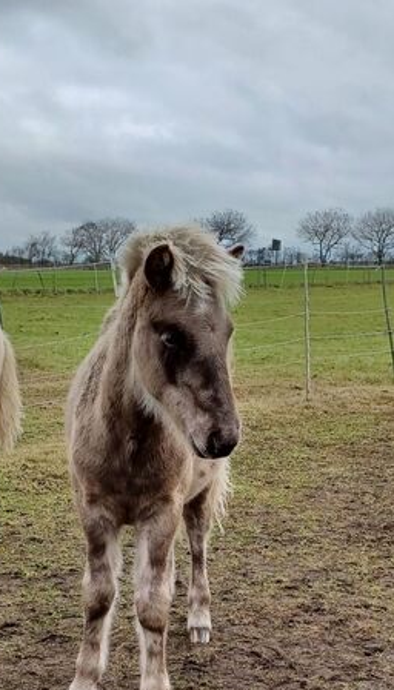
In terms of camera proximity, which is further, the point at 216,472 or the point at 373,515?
the point at 373,515

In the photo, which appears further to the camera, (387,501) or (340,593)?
(387,501)

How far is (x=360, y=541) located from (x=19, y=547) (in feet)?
8.08

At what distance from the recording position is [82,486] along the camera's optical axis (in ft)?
10.5

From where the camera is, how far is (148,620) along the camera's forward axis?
310cm

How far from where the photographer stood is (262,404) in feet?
37.6

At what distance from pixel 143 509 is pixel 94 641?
66 cm

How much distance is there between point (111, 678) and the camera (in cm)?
350

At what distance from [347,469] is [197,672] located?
4.25m

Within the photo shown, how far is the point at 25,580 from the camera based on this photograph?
4656 millimetres

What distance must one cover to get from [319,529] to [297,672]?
7.42 ft

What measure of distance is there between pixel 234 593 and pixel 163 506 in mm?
1644

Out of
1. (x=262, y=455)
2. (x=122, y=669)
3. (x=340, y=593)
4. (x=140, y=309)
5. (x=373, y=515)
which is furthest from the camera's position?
(x=262, y=455)

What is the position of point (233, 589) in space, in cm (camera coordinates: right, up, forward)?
(22, -150, 457)

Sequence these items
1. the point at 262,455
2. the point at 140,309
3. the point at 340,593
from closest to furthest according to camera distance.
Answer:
the point at 140,309
the point at 340,593
the point at 262,455

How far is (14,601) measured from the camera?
14.2ft

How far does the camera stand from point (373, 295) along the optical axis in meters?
35.8

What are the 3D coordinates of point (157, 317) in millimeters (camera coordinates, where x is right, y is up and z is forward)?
(-148, 104, 2816)

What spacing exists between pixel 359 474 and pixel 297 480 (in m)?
0.66

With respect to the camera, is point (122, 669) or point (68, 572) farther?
point (68, 572)

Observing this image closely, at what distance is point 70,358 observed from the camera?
1678 centimetres

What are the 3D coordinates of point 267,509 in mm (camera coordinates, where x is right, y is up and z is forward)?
(582, -1372, 6239)

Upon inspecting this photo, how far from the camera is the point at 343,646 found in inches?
151
